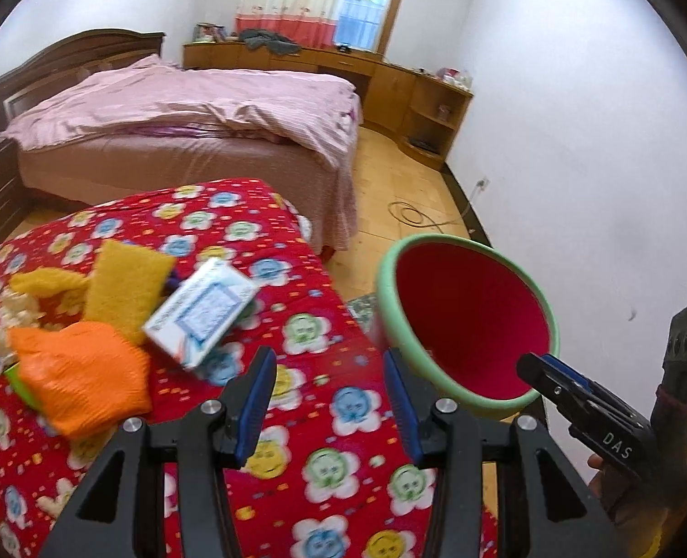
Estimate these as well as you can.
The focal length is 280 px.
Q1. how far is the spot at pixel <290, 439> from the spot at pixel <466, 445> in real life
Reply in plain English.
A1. It comes to 0.14 m.

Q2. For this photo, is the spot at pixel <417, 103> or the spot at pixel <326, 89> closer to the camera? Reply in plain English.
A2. That would be the spot at pixel <326, 89>.

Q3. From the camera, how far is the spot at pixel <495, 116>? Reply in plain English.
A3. It's about 1.43 m away.

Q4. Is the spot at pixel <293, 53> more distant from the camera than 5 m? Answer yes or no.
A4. No.

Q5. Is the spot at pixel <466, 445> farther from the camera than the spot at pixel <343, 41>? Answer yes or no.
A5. No.

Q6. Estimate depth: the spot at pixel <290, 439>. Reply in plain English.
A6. I'd say 0.16 m.

